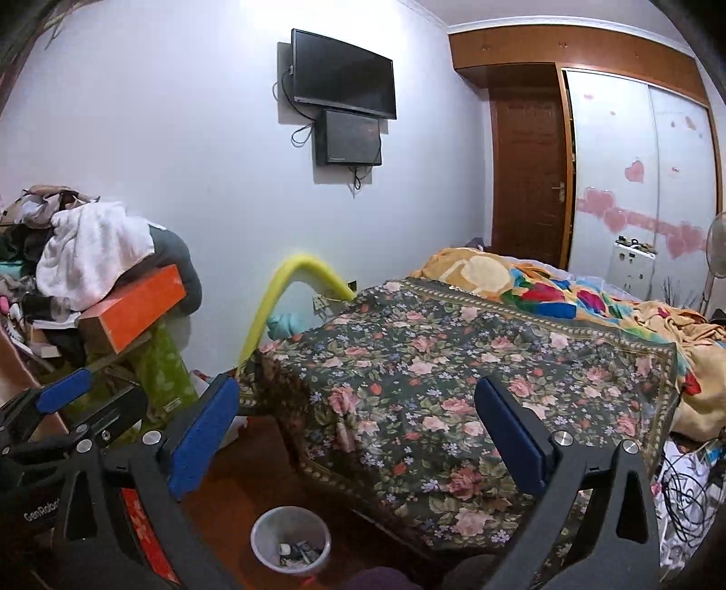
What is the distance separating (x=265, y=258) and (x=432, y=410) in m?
1.010

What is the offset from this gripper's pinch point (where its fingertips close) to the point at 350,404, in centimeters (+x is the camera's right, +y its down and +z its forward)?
(-0.8, 15.1, 35.4)

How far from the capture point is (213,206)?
0.998 metres

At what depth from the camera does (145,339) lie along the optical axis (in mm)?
535

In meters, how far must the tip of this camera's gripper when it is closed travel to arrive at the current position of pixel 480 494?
0.385

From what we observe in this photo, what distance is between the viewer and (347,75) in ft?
3.635

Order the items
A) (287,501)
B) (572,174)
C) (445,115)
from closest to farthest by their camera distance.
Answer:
1. (287,501)
2. (572,174)
3. (445,115)

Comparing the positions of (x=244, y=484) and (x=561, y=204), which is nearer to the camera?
(x=244, y=484)

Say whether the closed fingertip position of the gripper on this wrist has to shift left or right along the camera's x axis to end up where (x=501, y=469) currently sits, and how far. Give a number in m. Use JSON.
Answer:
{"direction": "right", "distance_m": 0.227}

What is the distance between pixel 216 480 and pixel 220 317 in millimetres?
690

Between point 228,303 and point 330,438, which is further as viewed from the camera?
point 228,303

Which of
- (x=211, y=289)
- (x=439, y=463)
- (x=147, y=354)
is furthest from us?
(x=211, y=289)

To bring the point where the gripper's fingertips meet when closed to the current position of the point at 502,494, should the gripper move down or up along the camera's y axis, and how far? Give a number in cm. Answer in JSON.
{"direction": "down", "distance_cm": 25.9}

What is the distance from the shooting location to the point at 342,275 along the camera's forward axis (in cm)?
158.4

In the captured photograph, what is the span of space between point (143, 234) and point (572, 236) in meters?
2.570

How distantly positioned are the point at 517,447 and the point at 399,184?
1.850 m

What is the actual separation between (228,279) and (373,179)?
1.001m

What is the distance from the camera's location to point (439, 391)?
525 millimetres

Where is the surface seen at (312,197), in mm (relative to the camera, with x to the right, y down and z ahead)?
(-206, -508, 1314)

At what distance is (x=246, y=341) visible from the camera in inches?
49.17

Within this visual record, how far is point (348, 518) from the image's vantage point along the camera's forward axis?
2.160 ft

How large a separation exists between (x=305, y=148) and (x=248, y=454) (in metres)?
1.353

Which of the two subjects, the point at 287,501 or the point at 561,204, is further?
the point at 561,204

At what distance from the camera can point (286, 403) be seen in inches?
23.16

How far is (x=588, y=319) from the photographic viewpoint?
56.3 centimetres

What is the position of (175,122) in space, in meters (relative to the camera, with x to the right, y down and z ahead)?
(-0.693, -0.690, 0.760)

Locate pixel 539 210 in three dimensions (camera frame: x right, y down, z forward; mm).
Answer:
(1899, -915, 2304)
